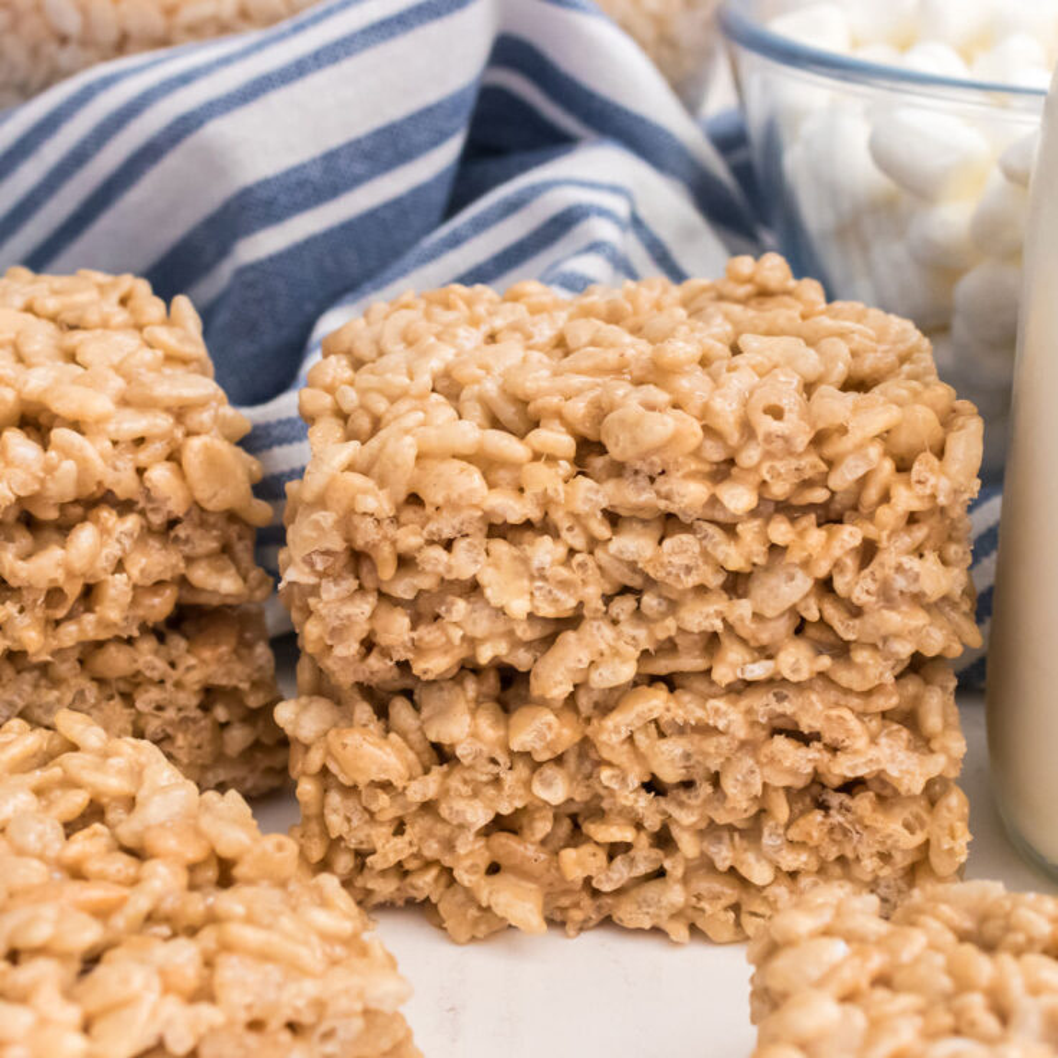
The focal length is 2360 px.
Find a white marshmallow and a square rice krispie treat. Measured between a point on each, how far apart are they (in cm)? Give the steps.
White marshmallow: at (842, 164), depth: about 25.0 cm
Square rice krispie treat: at (629, 600), depth: about 20.5 cm
Offset across the image: about 5.1 cm
Depth offset = 25.0 - 20.5 = 4.5 cm
Straight-line distance = sqrt(offset across the image^2 + depth offset^2) = sqrt(5.1^2 + 4.5^2) = 6.8 cm
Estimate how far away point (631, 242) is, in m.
0.271
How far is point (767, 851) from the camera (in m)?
0.210
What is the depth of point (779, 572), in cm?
20.3
